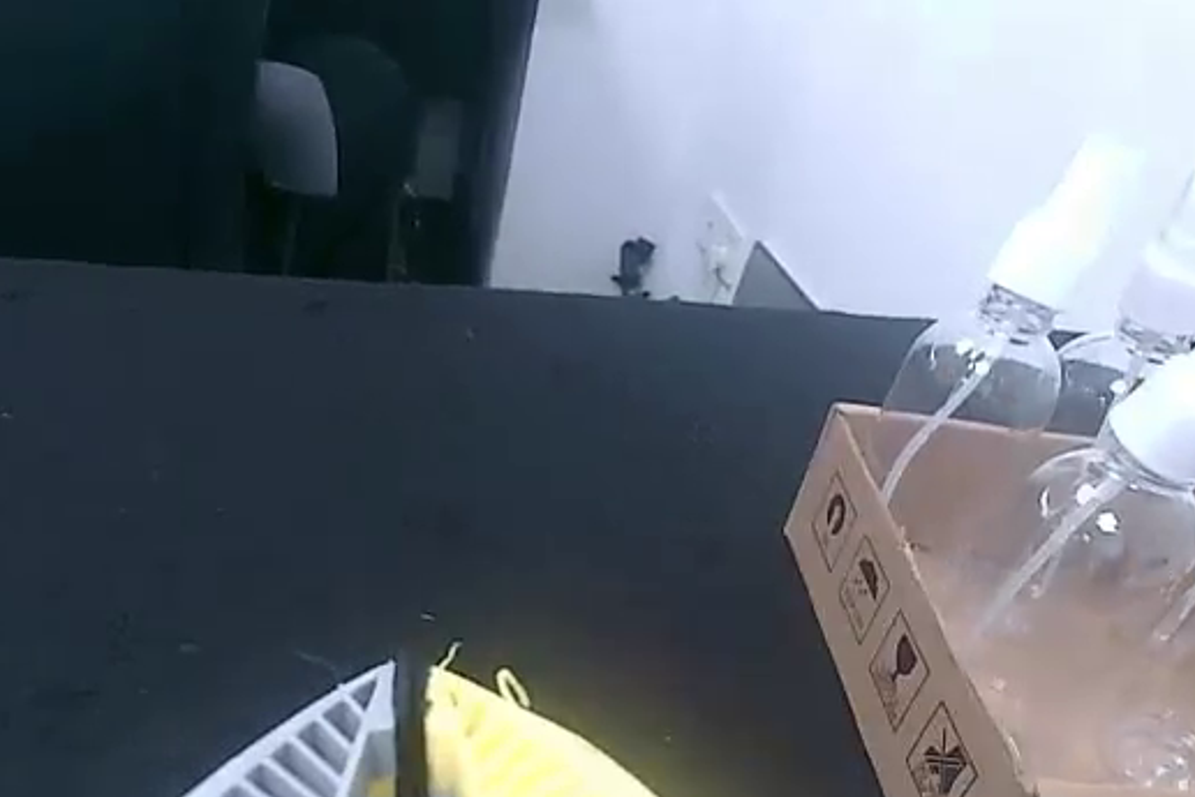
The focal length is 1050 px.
Query: From this vantage point, how far off is the bottle @ <1179, 287>? Tell me briefly.
Result: Looking through the camera, the bottle @ <1179, 287> is about 261 mm away.
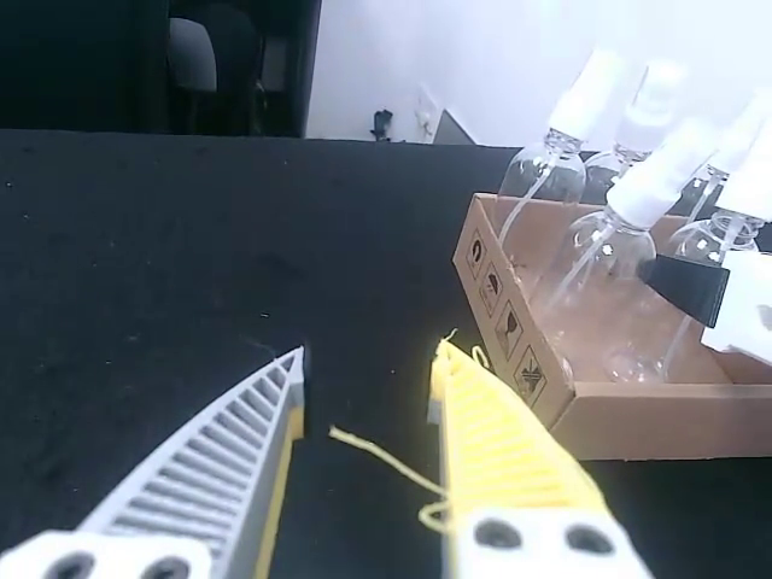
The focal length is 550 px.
Query: From this vantage point, how far off is the cardboard box? Tell me briefly.
Result: Looking through the camera, the cardboard box is about 250 mm away.
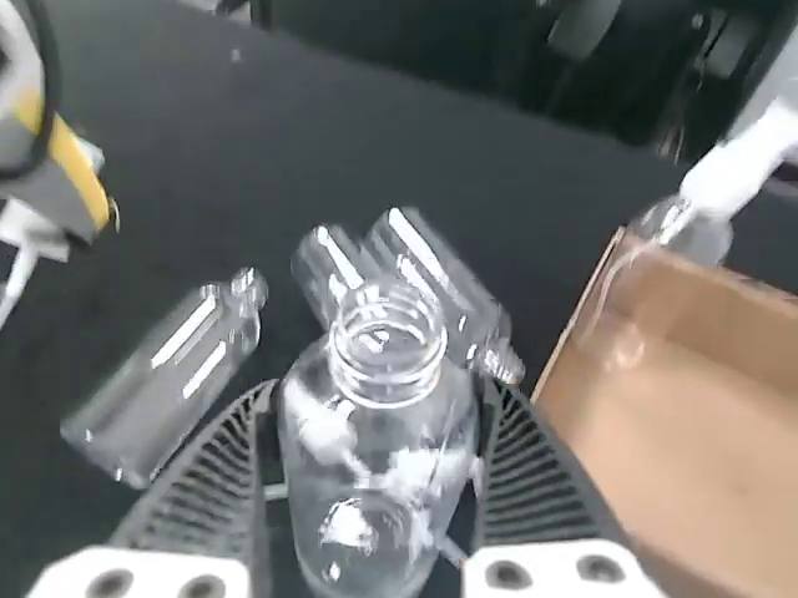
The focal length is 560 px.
Query: From this vantage point, how far off is the cardboard box? Tell me briefly.
Result: Looking through the camera, the cardboard box is about 280 mm away.
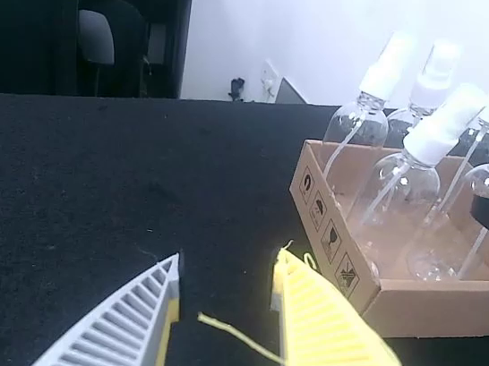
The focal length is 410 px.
Query: From this vantage point, how far off is the cardboard box? Tell me briefly.
Result: Looking through the camera, the cardboard box is about 242 mm away.
